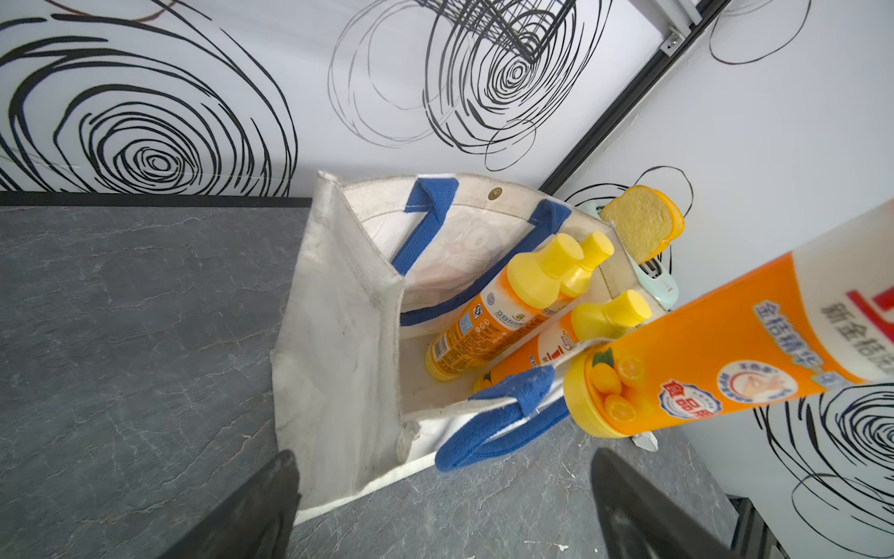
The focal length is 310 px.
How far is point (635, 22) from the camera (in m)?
0.524
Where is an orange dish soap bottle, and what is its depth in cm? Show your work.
Location: (517, 296)
Endpoints: (483, 288), (523, 326)
Size in pixels = √((523 - 483)² + (326 - 288)²) = 55 px
Physical size ≈ 5.1 cm
Depth = focal length × physical size / size in pixels = 310 × 5.1 / 55 = 28.7 cm
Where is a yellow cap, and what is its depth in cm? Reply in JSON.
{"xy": [535, 270], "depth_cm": 27.7}
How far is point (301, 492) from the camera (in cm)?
25.7
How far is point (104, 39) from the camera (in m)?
0.275
